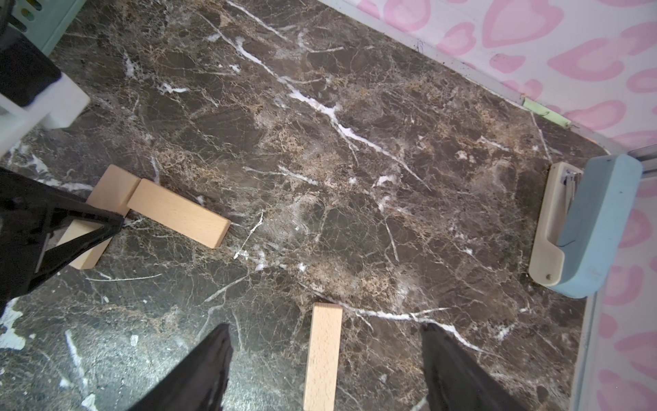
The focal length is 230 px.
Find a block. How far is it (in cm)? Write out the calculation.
Position in the image: (154, 201)
Endpoints: (134, 192), (224, 236)
Apparent size = sqrt((224 - 134)^2 + (236 - 192)^2) = 100 px
Physical size ≈ 9.3 cm
Depth = focal length * physical size / apparent size = 230 * 9.3 / 100 = 21.4 cm
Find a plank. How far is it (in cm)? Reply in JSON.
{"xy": [117, 184], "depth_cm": 21.7}
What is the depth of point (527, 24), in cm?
26.2
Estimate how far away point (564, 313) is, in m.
0.28
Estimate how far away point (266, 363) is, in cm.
23.1
